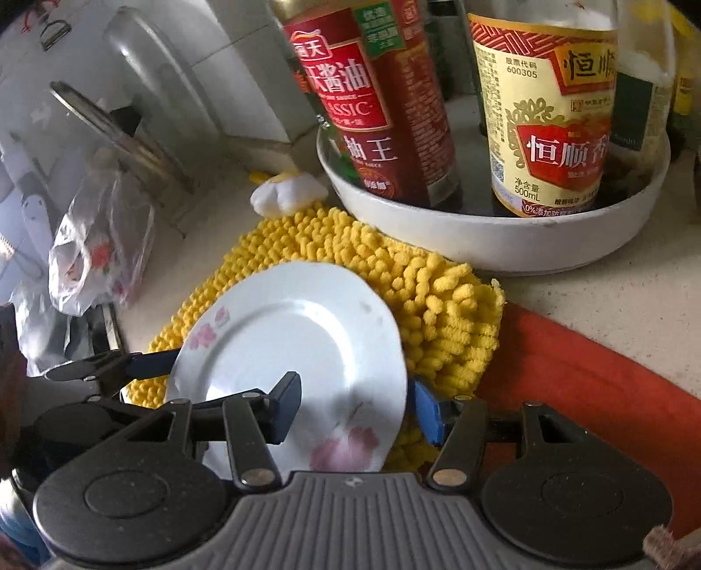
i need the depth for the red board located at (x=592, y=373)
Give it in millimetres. 138
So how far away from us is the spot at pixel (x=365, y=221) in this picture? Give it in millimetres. 207
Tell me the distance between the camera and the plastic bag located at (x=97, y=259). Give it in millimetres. 292
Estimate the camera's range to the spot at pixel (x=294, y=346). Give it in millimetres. 168
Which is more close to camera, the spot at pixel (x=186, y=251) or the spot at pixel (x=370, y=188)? spot at pixel (x=370, y=188)
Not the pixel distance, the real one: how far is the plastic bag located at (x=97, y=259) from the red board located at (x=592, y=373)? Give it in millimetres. 468
